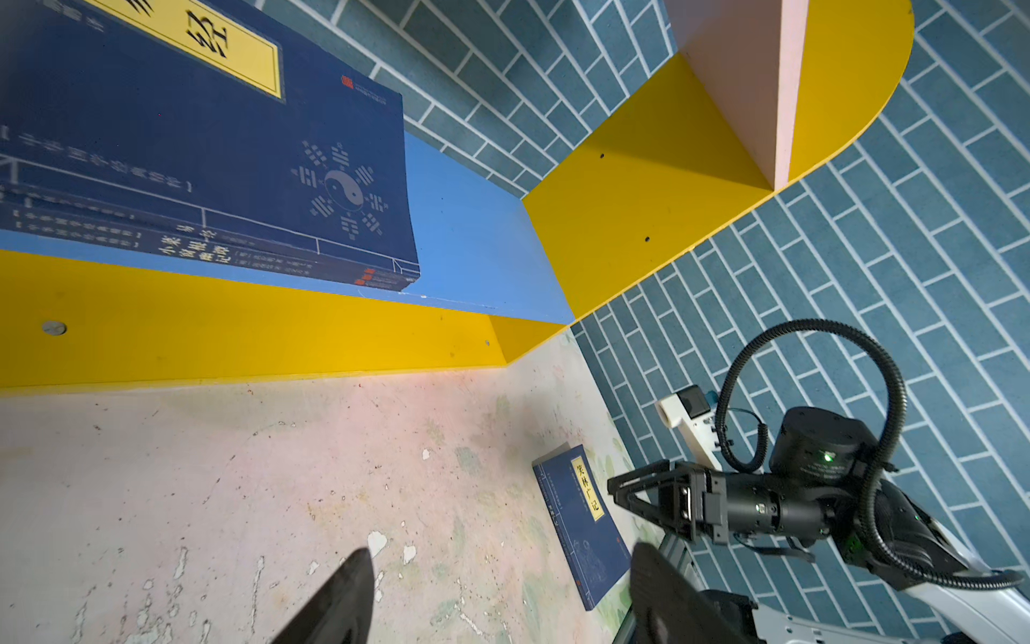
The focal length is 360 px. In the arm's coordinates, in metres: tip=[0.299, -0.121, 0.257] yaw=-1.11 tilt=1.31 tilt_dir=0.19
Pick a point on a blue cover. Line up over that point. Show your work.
Blue cover: pixel (141, 137)
Going straight down, the gripper lands: below the image
Error right in the image ≈ -0.137 m
Error up in the image ≈ 0.136 m
Image right, in the arm's axes = (cos(yaw), sin(yaw)) = (cos(-1.11), sin(-1.11)) = (0.445, -0.896)
Image up, in the arm's axes = (-sin(yaw), cos(yaw)) = (0.896, 0.445)
Move = error right × image right + error up × image up = -0.137 × (0.445, -0.896) + 0.136 × (0.896, 0.445) = (0.061, 0.183) m
Target = tip + move = (0.299, -0.121) + (0.061, 0.183) = (0.360, 0.062) m
Length of the move = √(0.061² + 0.183²) = 0.193 m
Lined up before the move (within 0.02 m)? 0.193 ≥ 0.02, so no
